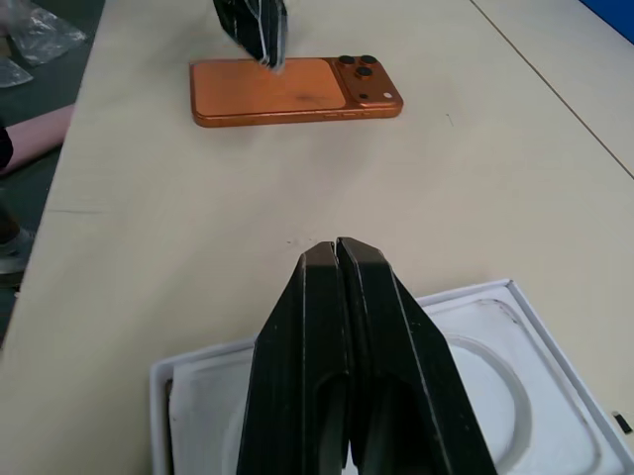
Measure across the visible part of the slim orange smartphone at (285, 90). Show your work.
True size ≈ 15.6 cm
Endpoints: (191, 94), (394, 87)
Apparent size = √((394 − 191)² + (94 − 87)²) = 203 px
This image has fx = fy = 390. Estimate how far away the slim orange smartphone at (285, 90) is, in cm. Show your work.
Distance = focal length × true size / apparent size = 390 × 15.6 / 203 = 30.0 cm
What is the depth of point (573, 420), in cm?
16.8
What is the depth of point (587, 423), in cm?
16.8
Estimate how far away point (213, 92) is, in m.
0.281
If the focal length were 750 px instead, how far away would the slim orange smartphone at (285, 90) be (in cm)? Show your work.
Distance = focal length × true size / apparent size = 750 × 15.6 / 203 = 57.6 cm
